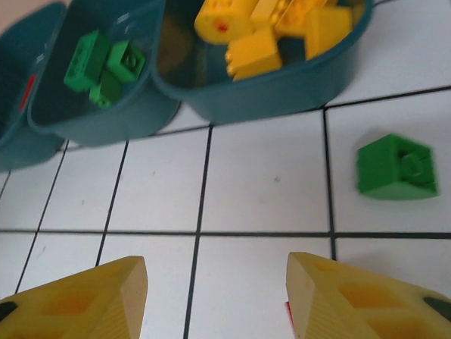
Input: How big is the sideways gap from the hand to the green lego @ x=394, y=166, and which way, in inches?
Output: Right by 4.0 inches
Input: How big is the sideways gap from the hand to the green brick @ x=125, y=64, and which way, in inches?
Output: Left by 3.8 inches
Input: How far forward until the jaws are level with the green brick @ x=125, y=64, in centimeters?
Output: 28.6 centimeters
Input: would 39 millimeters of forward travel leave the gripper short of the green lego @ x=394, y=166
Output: Yes
